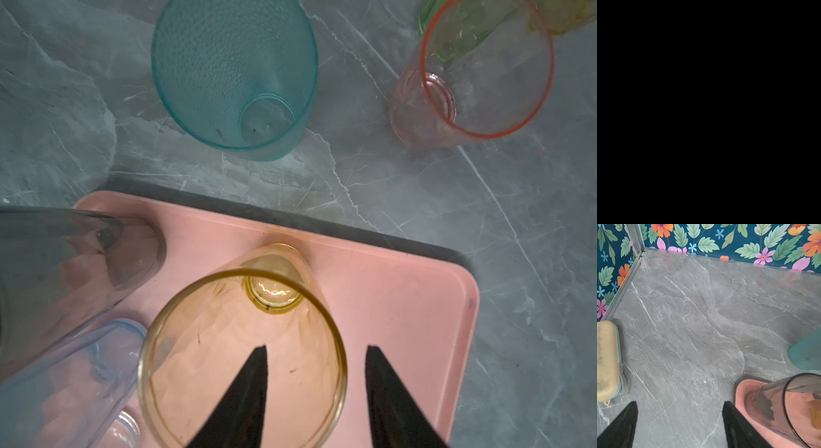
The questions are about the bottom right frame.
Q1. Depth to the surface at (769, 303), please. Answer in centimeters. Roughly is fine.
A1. about 43 cm

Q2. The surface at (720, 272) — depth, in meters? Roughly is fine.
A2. about 0.45 m

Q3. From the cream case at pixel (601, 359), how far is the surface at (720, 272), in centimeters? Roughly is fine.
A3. about 43 cm

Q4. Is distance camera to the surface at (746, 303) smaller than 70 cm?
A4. yes

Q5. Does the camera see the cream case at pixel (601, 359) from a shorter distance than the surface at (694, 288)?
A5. yes

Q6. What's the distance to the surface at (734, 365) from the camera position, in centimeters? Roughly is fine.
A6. about 33 cm

